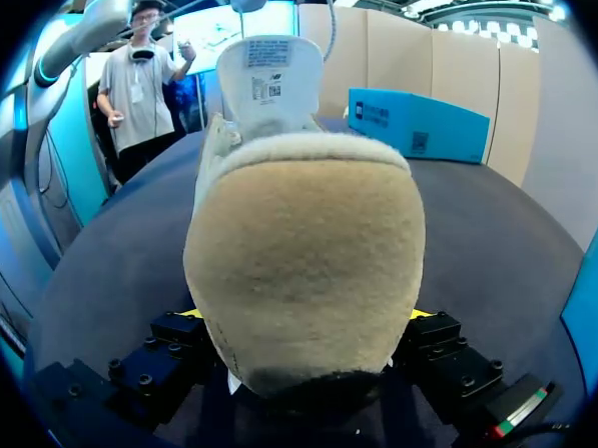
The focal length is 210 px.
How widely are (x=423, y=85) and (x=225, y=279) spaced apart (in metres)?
2.612

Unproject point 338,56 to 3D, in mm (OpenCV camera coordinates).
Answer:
(349, -1585, 1498)

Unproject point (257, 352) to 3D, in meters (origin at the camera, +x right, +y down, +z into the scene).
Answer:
(-0.013, 0.040, 0.057)

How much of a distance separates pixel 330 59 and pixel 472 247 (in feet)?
6.805

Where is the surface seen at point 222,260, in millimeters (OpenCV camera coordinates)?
(-19, 9, 49)

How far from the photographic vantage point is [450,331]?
59 mm

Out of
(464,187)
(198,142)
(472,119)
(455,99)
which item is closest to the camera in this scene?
(464,187)

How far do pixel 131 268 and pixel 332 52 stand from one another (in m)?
2.160

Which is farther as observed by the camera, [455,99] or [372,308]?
[455,99]

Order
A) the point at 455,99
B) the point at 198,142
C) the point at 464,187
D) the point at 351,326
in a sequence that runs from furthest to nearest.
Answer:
1. the point at 455,99
2. the point at 198,142
3. the point at 464,187
4. the point at 351,326

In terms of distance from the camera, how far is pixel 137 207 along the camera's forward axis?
272 mm

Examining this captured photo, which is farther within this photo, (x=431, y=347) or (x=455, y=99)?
(x=455, y=99)

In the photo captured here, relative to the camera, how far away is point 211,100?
65.29 inches

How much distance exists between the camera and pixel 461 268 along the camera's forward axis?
0.150 meters

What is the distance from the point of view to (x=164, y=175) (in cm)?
37.8

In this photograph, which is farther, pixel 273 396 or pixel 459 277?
pixel 459 277

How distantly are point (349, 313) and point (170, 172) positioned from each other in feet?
1.526

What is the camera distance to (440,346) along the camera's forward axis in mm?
56

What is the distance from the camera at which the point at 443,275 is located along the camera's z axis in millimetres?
147

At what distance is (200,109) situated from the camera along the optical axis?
1.663 metres

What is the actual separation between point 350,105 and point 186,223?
636mm

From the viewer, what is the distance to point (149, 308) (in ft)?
0.430

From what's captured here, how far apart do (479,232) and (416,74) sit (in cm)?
236.8
